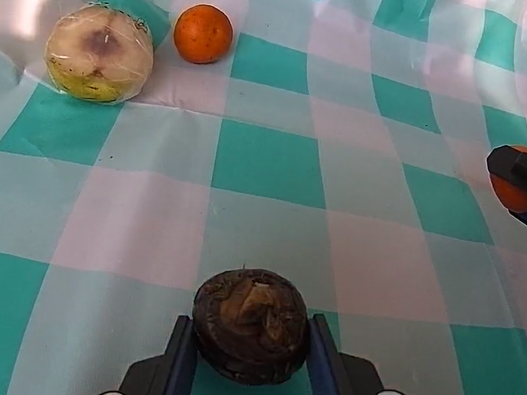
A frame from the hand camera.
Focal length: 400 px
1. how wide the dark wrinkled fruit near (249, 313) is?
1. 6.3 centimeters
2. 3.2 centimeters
2
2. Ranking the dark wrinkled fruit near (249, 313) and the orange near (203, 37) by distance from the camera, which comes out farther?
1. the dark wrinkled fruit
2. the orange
2
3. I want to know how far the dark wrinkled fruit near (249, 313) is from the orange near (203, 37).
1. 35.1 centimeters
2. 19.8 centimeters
2
